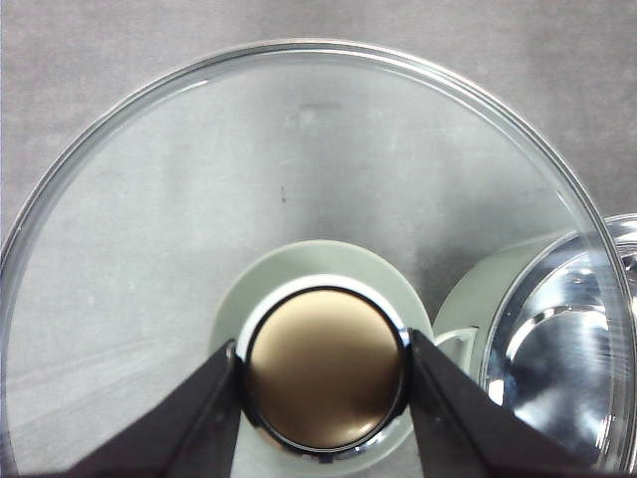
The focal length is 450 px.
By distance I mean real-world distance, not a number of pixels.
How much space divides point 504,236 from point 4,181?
1.547 ft

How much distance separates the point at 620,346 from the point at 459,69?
36.3 cm

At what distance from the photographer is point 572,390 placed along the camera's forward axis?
339mm

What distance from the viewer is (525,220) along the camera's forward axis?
1.421 ft

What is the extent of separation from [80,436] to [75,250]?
0.159 m

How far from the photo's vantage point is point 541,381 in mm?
348

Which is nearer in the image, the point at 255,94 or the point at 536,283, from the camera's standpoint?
the point at 536,283

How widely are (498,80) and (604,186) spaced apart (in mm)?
148

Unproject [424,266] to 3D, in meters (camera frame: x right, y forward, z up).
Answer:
(0.087, 0.422, -0.026)

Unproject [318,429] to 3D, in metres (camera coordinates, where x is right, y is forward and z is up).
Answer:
(-0.003, 0.109, -0.046)

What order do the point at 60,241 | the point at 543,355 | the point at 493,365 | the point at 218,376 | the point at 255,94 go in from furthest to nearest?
the point at 255,94 → the point at 60,241 → the point at 543,355 → the point at 493,365 → the point at 218,376

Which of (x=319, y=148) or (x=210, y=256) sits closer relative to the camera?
(x=210, y=256)

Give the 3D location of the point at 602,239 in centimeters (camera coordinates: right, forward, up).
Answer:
(10.5, 17.5, -0.1)

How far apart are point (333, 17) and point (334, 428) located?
0.459 meters

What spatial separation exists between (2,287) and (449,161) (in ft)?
1.241

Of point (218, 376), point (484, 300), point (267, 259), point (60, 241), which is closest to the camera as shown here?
point (218, 376)

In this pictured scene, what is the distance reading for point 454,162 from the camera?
1.460 feet

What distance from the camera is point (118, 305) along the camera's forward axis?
1.322 feet

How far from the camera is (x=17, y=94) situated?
0.442 meters

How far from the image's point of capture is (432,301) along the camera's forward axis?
415 mm

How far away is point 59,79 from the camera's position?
0.447 meters

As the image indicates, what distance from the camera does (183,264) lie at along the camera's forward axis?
0.414 metres

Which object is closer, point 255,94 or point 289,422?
point 289,422
